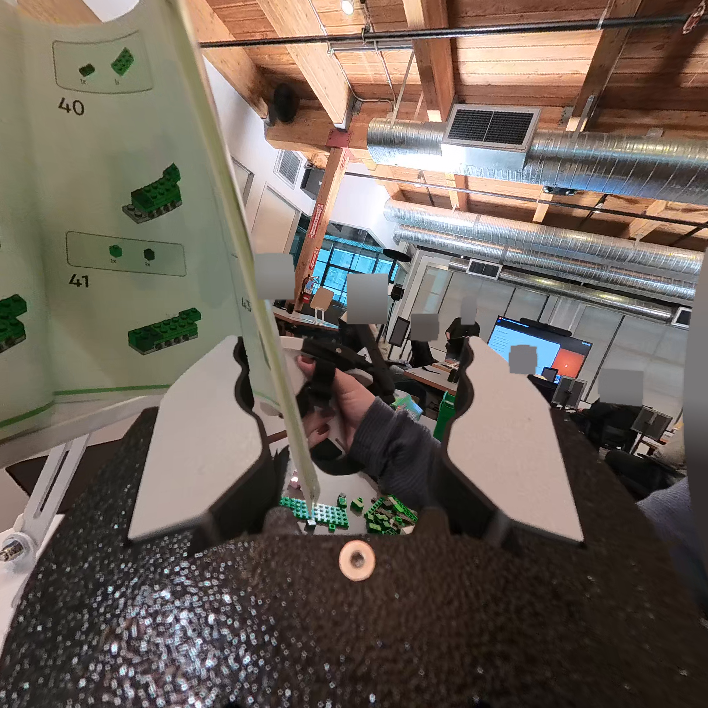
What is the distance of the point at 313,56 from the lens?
2929mm

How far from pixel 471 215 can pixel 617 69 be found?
7.965ft

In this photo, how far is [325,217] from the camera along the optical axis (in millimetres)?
3947

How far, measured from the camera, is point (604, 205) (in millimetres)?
4060

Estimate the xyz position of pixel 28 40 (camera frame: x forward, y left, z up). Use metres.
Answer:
(0.135, 0.148, 0.142)

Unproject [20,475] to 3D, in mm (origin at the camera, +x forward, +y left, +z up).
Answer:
(301, 338, -123)

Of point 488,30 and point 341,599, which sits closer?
point 341,599

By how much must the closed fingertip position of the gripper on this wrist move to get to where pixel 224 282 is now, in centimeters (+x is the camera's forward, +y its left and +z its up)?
(2.5, 7.4, 3.1)

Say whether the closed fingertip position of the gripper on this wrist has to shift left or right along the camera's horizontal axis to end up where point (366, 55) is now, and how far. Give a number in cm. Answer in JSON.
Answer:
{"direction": "right", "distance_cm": 12.8}

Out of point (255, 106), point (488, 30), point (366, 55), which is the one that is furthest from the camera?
point (255, 106)

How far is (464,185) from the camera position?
15.088 feet

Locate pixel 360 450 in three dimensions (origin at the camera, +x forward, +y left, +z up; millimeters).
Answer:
(300, -7, -98)

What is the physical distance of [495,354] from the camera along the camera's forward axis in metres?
0.110

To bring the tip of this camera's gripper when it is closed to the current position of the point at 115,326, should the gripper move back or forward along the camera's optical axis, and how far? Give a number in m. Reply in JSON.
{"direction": "forward", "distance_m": 0.023}

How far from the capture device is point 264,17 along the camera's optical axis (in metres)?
2.971

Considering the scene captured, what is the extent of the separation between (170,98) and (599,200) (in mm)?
5491

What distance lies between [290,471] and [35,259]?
1.301 feet

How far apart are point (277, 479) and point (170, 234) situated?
326 millimetres

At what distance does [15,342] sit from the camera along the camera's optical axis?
122 millimetres

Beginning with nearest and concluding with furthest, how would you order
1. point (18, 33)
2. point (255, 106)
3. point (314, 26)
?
point (18, 33) → point (314, 26) → point (255, 106)

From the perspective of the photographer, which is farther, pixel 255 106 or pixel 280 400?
pixel 255 106

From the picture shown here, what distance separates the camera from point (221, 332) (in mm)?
178

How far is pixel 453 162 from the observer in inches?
110.23

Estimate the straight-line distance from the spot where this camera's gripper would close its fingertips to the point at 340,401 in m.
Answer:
0.178

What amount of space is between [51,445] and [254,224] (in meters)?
5.183

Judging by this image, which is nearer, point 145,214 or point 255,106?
point 145,214
